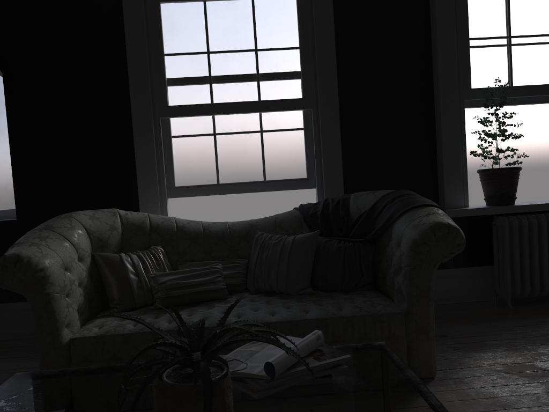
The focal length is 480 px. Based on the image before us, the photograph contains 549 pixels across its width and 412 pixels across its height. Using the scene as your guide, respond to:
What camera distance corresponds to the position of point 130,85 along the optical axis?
416cm

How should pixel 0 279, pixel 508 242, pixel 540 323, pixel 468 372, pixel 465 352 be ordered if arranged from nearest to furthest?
1. pixel 0 279
2. pixel 468 372
3. pixel 465 352
4. pixel 540 323
5. pixel 508 242

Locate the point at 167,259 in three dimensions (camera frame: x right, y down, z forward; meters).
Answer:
(-0.81, 0.33, 3.57)

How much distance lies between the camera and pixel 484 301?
452 centimetres

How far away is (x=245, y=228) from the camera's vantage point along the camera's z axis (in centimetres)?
382

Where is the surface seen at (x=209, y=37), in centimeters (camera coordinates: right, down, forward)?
(-58, -158, 424)

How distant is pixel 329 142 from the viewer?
4292mm

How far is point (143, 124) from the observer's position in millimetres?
4189

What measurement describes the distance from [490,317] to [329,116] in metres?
2.21

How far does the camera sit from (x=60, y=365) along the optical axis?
275cm

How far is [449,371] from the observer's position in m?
2.96

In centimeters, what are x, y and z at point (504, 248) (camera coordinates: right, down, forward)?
(203, 29, 421)

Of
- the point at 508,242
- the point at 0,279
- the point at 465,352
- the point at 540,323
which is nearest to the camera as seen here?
the point at 0,279

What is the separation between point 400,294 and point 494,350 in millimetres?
896

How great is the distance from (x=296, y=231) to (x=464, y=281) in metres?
1.90

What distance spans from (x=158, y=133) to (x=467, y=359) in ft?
10.00

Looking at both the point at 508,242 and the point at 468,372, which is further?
the point at 508,242

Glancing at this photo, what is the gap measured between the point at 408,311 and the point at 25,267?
2.24 meters

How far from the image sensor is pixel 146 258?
11.3ft

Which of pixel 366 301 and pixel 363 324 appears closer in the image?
pixel 363 324

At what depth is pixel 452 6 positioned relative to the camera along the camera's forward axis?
4.29 meters

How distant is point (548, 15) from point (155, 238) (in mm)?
4075

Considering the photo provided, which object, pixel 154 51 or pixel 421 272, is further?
pixel 154 51
